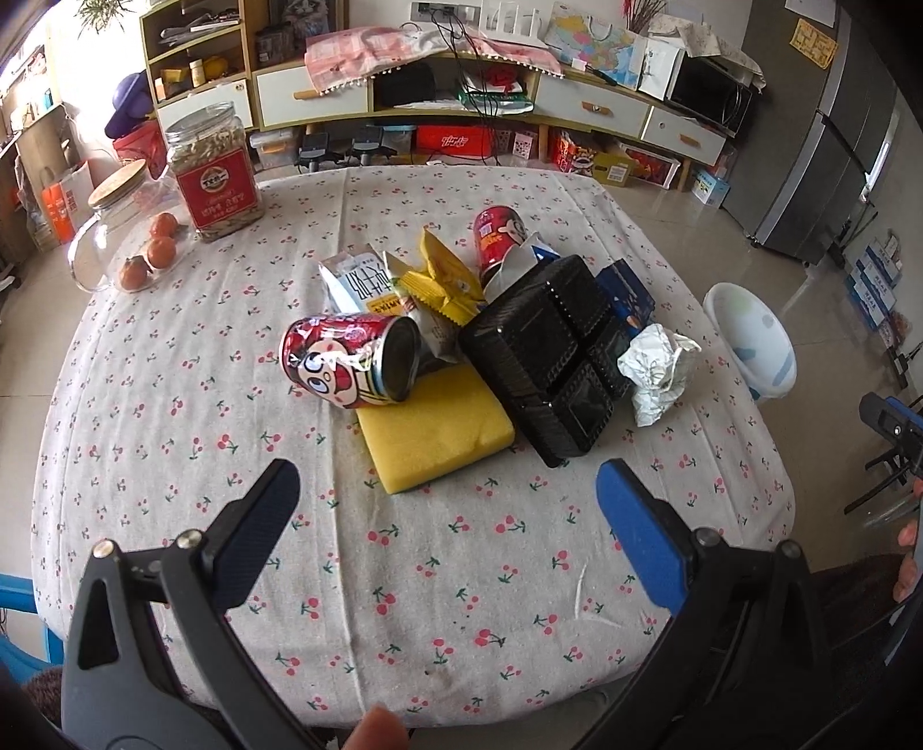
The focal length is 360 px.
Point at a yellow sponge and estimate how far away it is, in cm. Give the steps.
Pixel: (450, 423)
Opposite edges: (370, 452), (496, 399)
Span in the image = √((496 - 370)² + (452 - 399)²) = 137 px
True span ≈ 8.3 cm
Depth = focal length × true span / span in the image = 360 × 8.3 / 137 = 21.8 cm
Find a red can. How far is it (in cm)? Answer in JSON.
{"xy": [357, 360], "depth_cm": 18.9}
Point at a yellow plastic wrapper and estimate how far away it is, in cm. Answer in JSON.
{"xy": [447, 287], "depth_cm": 23.2}
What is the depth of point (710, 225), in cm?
115.6
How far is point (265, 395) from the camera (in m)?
0.239
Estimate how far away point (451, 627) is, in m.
0.165
